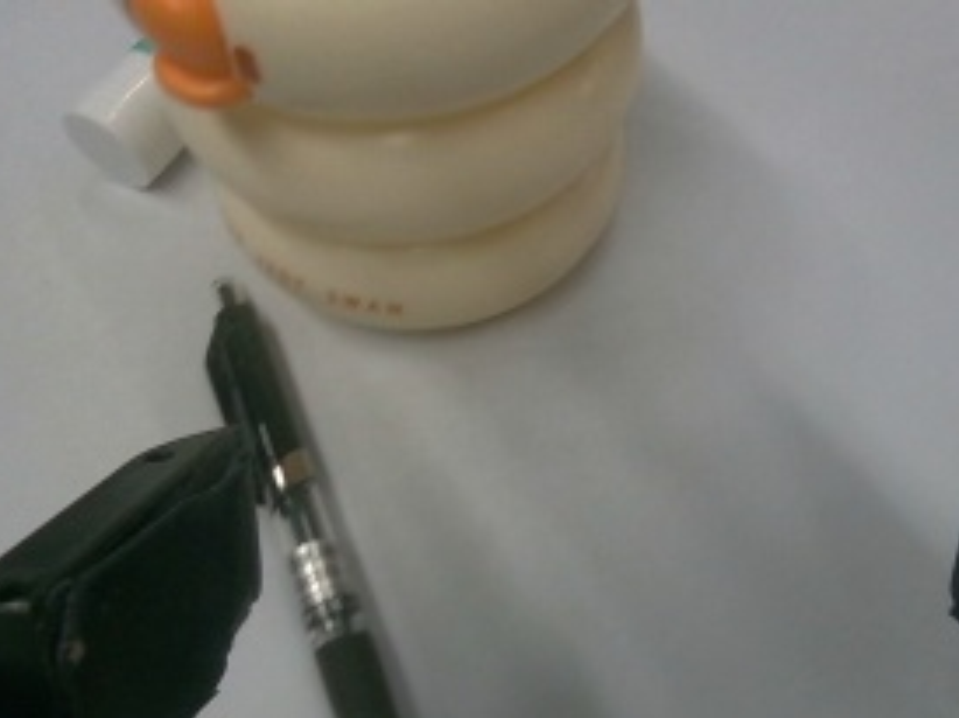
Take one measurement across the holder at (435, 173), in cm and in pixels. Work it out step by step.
Physical span ≈ 9.0 cm
Opposite edges: (204, 166), (621, 166)
Apparent span = 621 - 204 = 417 px
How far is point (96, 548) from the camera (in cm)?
6.3
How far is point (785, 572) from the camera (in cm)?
16.6
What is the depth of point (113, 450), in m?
0.177
